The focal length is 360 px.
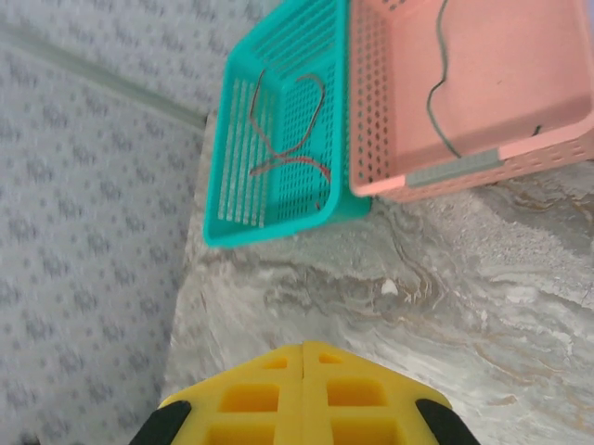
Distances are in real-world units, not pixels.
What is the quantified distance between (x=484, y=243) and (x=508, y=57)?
194 mm

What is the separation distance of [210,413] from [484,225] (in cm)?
35.0

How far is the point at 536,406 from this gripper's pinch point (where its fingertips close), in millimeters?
293

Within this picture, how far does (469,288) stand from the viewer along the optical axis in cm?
34.6

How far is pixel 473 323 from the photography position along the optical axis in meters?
0.336

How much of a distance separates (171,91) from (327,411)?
2.934 ft

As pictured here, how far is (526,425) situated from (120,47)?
846 millimetres

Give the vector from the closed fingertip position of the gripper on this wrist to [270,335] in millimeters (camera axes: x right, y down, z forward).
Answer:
(-42, 130, 440)

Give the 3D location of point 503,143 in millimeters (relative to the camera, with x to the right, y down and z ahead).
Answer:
(200, -78, 351)

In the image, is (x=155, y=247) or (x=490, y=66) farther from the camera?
(x=155, y=247)

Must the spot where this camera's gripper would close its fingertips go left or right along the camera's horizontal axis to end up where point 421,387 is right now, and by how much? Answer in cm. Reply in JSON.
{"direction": "right", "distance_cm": 2.2}

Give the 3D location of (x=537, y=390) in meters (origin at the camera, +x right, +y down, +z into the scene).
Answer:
(0.193, 0.135, 0.289)

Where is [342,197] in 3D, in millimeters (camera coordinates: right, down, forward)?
(46, -26, 381)

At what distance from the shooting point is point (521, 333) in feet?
1.005

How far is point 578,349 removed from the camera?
0.908 ft

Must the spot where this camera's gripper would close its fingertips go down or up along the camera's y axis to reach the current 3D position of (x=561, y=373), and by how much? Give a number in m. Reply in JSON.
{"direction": "down", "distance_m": 0.082}

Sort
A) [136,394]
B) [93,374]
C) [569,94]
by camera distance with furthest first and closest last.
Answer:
[136,394] → [93,374] → [569,94]

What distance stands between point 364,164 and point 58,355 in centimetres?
66.7

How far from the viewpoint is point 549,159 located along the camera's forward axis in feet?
0.975

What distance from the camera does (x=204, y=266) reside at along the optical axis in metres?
0.722

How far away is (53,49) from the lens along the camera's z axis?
0.708 meters

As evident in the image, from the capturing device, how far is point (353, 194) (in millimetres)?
398

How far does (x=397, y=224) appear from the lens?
42.1cm

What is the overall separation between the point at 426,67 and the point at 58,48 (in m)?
0.706

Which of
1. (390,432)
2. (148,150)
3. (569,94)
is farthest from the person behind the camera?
(148,150)

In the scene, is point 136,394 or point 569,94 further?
point 136,394

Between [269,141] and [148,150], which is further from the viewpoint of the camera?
[148,150]
